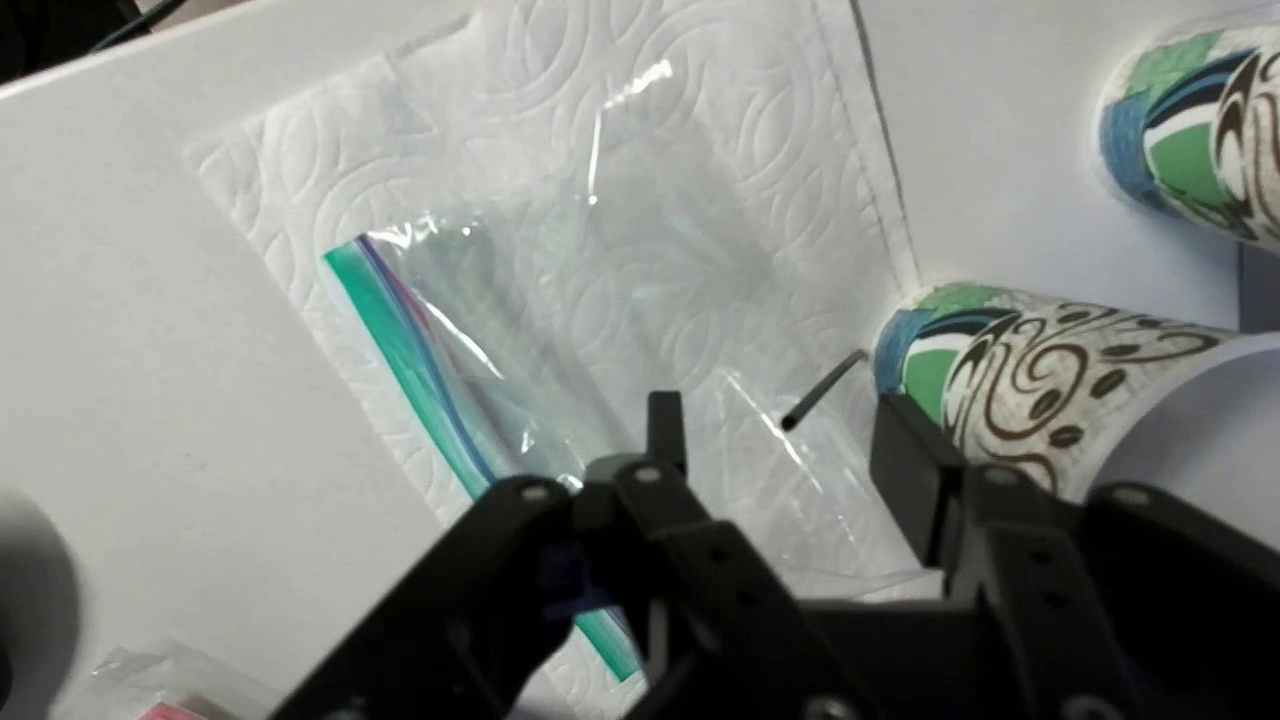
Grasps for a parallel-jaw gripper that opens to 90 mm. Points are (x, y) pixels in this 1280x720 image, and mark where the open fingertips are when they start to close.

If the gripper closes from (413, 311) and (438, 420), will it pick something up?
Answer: No

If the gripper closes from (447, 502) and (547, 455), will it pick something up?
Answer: No

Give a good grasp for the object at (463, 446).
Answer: [[373, 394], [479, 341]]

